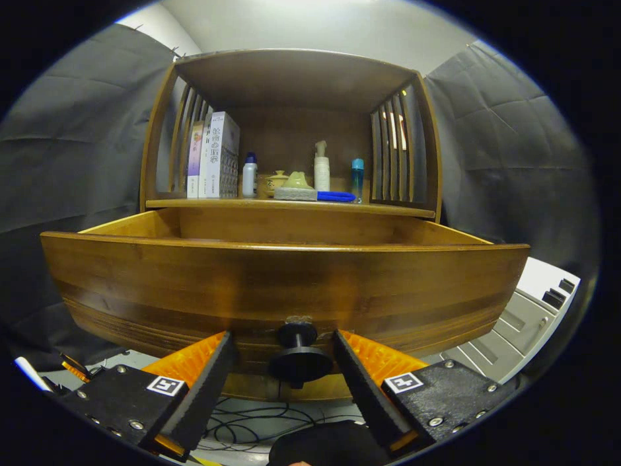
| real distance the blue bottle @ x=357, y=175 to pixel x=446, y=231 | 357 mm |
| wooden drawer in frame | Yes |
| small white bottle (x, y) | x=248, y=176 |
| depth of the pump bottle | 577 mm |
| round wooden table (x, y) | Not in the image |
